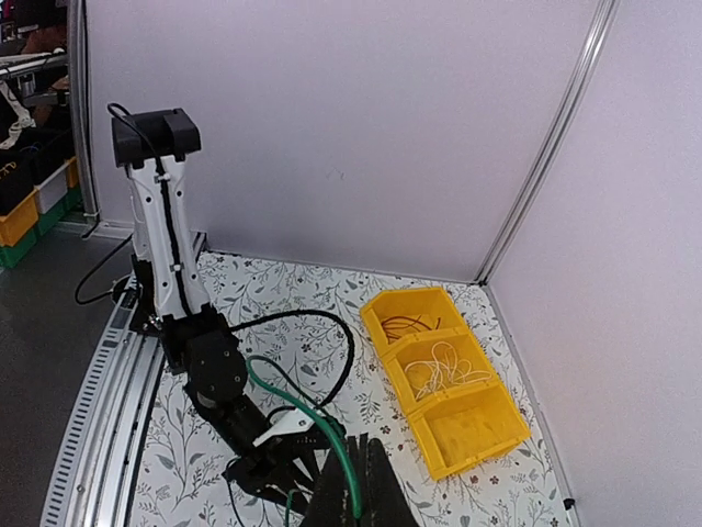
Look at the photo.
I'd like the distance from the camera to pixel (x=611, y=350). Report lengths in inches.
From where the picture was taken, pixel (x=611, y=350) is about 20.9 in away.
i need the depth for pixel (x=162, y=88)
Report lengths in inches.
From the lens, pixel (x=162, y=88) is about 24.7 in away.
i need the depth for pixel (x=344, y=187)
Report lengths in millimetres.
The camera is separated from pixel (x=344, y=187) by 806 mm.
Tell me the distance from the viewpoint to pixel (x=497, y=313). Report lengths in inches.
Measured from the camera, pixel (x=497, y=313) is 35.3 in away.
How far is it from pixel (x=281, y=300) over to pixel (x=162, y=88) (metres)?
The distance of pixel (x=281, y=300) from pixel (x=162, y=88) is about 0.499 m.
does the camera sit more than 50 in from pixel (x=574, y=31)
no
